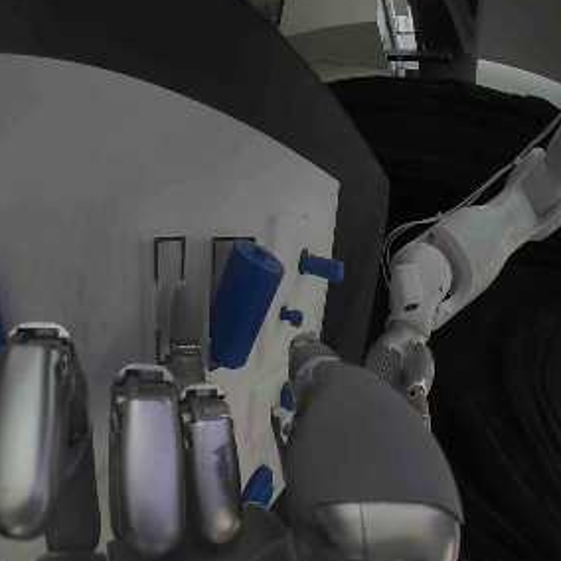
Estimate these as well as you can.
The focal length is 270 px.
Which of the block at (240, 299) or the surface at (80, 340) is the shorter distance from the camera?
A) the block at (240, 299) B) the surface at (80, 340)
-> B)
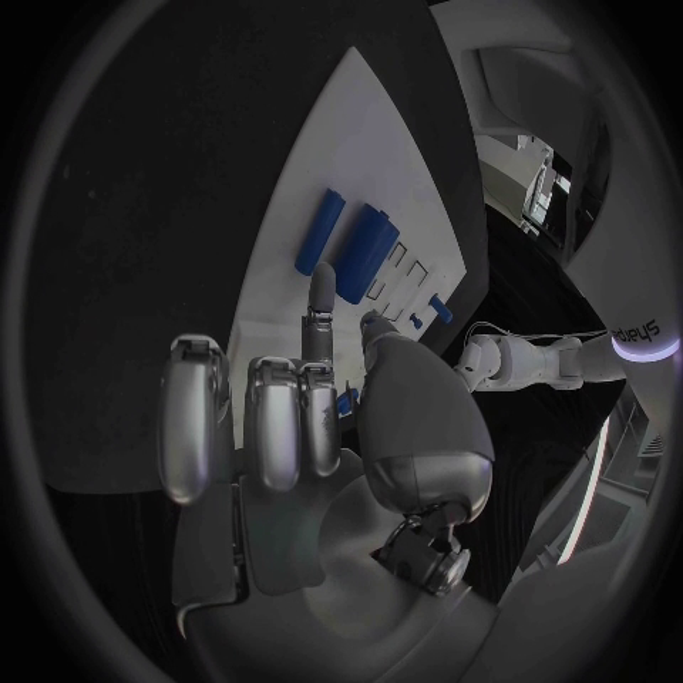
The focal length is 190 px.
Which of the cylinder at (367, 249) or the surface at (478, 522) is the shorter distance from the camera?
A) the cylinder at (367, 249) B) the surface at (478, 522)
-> A)
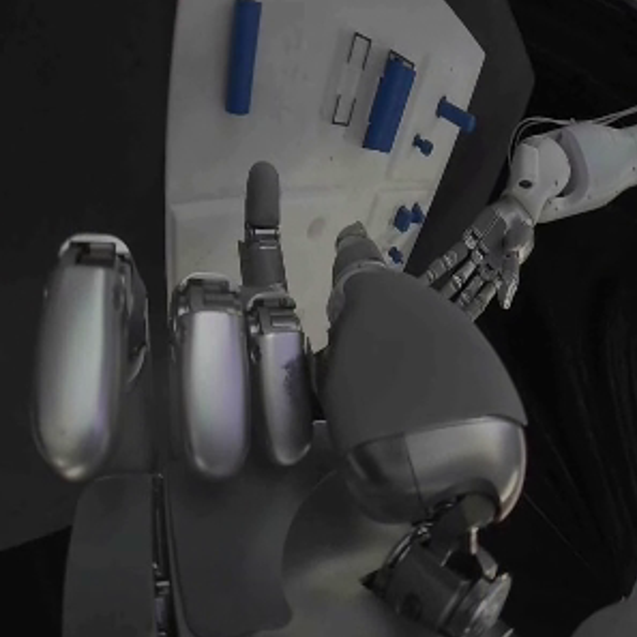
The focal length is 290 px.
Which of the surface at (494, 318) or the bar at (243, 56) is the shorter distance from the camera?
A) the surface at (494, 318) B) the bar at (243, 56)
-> B)
